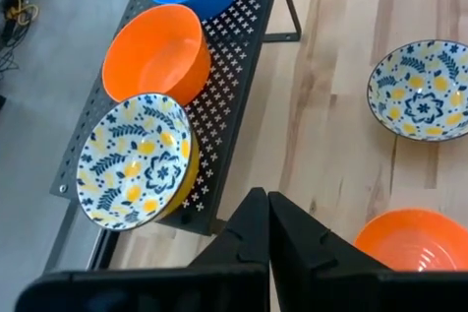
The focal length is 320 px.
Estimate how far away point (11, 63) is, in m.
2.58
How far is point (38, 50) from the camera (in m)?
2.50
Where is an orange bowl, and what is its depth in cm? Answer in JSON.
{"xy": [412, 238], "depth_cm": 32.7}
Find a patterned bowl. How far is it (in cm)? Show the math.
Pixel: (434, 86)
Edges: (434, 40), (434, 140)
Apparent span = 140 - 40 = 100 px
True span ≈ 10.9 cm
Distance = focal length · true span / apparent span = 320 · 10.9 / 100 = 34.9 cm
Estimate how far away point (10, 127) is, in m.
2.28
